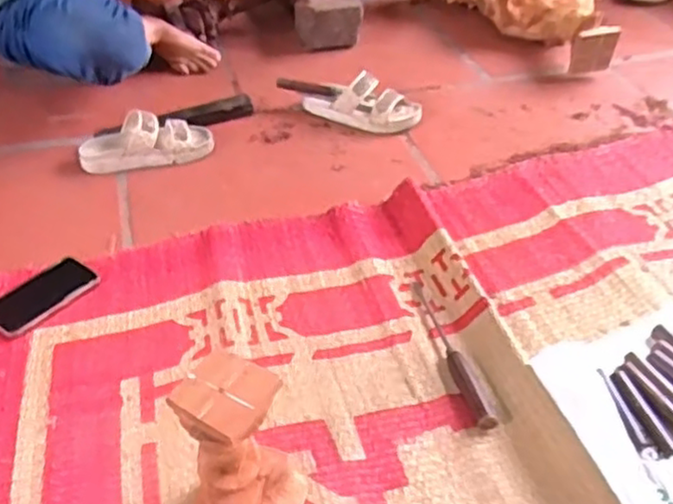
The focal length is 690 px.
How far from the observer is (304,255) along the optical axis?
992mm

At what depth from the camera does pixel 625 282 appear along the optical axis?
0.95 m

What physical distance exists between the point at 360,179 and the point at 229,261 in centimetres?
27.7

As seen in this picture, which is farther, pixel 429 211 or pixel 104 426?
pixel 429 211

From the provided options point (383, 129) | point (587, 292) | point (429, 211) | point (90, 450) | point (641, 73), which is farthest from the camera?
point (641, 73)

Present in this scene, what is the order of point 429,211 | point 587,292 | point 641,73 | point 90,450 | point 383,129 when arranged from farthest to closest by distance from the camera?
point 641,73 > point 383,129 > point 429,211 > point 587,292 > point 90,450

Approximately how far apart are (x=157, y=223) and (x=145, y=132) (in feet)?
0.63

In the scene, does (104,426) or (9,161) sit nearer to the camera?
(104,426)

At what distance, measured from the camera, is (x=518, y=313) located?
3.007 ft

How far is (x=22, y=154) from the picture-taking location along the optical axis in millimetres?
1176

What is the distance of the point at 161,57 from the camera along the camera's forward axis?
138.8cm

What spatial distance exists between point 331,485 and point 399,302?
27.9 centimetres

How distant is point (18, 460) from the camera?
728 mm

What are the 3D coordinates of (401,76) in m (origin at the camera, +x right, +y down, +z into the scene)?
(0.128, -0.348, 1.377)

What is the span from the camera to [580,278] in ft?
3.15

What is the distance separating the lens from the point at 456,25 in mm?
1538

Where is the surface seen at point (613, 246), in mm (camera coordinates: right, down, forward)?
(394, -8, 1006)

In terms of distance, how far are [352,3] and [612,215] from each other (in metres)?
0.75

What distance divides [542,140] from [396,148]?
0.836ft

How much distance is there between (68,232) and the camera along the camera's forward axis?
1.06 m

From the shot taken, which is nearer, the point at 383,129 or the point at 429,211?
the point at 429,211

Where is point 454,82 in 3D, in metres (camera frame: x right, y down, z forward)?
(0.230, -0.331, 1.361)

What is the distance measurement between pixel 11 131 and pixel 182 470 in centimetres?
79.3
